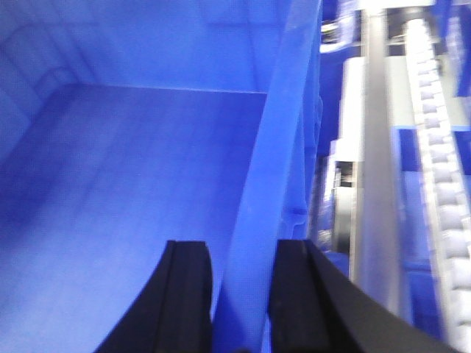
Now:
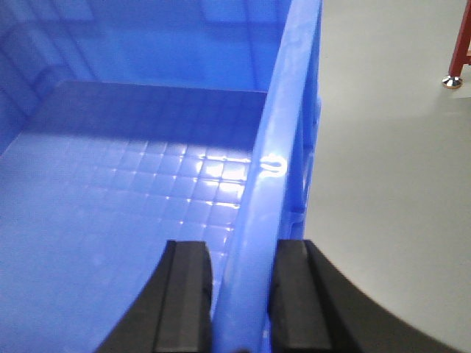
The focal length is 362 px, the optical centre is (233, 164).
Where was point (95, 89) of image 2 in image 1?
[95, 92]
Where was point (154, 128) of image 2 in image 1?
[154, 131]
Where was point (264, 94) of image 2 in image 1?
[264, 95]
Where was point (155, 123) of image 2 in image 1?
[155, 127]
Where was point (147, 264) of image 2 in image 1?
[147, 268]
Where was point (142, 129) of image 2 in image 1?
[142, 133]
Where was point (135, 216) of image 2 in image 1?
[134, 220]
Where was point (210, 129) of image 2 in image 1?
[210, 133]
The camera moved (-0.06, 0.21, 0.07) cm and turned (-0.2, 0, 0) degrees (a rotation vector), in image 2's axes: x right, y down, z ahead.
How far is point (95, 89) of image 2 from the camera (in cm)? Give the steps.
In image 1: (95, 92)
Lens distortion: small
With the camera's turn undone = (95, 92) rotated by (0.2, 0, 0) degrees = (95, 91)
Shift in y = 91 − 89 = 2 px, too small to triangulate
Depth ≈ 40.9 cm
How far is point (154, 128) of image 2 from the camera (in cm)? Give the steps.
In image 1: (154, 131)
Lens distortion: small
With the camera's turn undone = (154, 131) rotated by (0.2, 0, 0) degrees = (154, 130)
Shift in y = 130 − 128 = 2 px, too small to triangulate
Depth ≈ 37.0 cm
